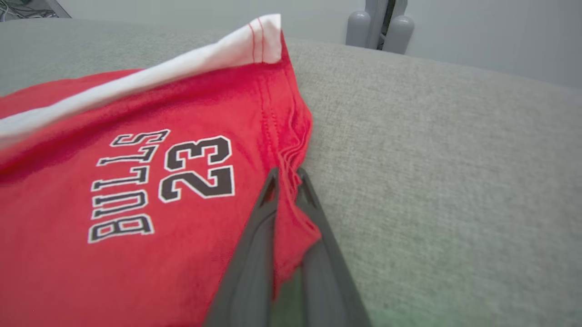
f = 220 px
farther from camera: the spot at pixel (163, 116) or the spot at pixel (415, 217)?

The spot at pixel (163, 116)

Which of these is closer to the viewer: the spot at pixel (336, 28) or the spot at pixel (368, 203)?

The spot at pixel (368, 203)

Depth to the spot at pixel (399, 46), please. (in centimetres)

Around 38.7 centimeters

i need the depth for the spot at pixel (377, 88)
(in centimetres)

Around 15.4 centimeters

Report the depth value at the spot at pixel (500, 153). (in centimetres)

Around 12.4 centimeters

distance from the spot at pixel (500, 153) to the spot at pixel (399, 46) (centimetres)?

Around 33.5 centimeters

